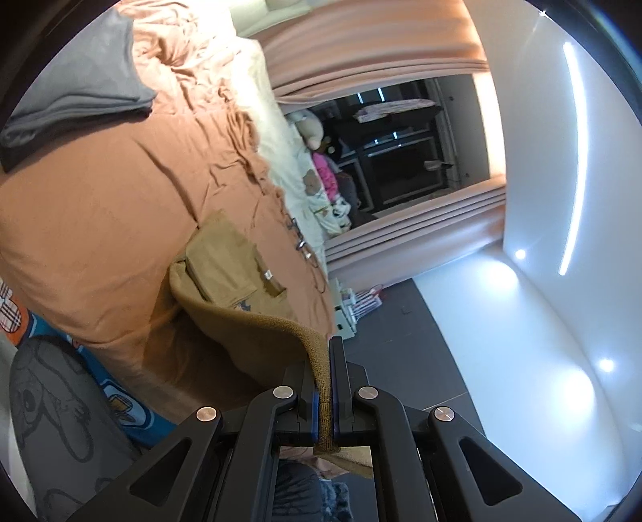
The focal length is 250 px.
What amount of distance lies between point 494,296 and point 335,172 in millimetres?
1957

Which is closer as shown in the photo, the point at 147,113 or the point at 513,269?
the point at 147,113

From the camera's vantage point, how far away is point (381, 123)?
1846mm

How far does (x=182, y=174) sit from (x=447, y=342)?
2.160 metres

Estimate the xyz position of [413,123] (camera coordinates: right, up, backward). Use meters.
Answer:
(0.827, 1.406, -1.835)

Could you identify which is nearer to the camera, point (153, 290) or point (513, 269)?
point (153, 290)

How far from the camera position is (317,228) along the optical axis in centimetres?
173.9

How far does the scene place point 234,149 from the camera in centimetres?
74.5

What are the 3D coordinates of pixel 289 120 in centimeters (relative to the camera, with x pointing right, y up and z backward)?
(-24.1, 115.0, -153.5)

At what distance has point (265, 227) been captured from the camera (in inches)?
32.73

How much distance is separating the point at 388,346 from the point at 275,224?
1.623 m

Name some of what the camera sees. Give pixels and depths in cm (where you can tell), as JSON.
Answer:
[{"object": "rust-orange fleece blanket", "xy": [100, 209]}, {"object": "mustard-brown knit T-shirt", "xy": [237, 277], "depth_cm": 52.2}]

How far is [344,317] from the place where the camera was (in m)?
2.114

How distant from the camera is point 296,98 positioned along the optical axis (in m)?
1.357

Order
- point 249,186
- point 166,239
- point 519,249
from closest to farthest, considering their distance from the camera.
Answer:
point 166,239 → point 249,186 → point 519,249

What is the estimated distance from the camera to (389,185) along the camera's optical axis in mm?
2938

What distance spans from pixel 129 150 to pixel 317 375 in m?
0.439

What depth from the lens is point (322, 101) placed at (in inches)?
54.94
